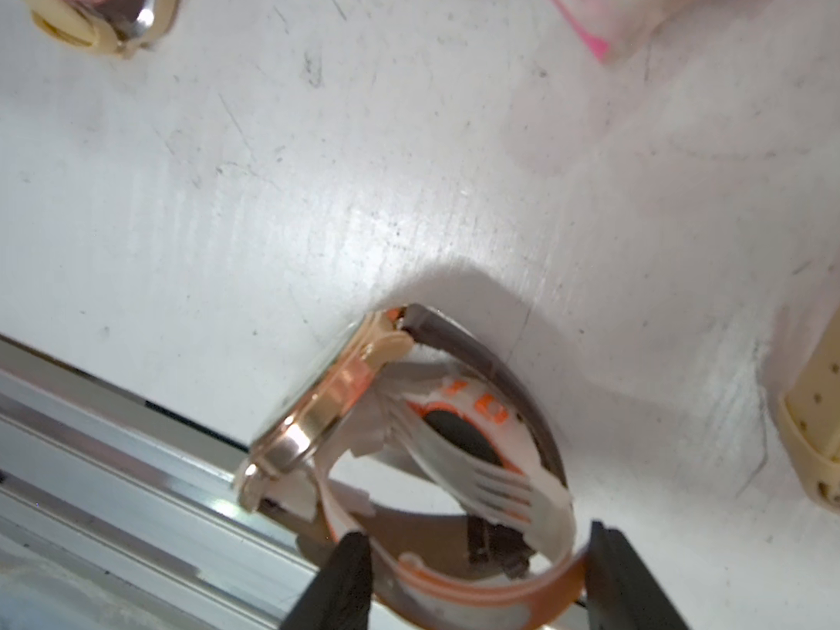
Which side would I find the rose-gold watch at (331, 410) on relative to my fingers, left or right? left
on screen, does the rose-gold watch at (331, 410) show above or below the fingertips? above
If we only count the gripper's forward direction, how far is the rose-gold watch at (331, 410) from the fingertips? 2.2 centimetres
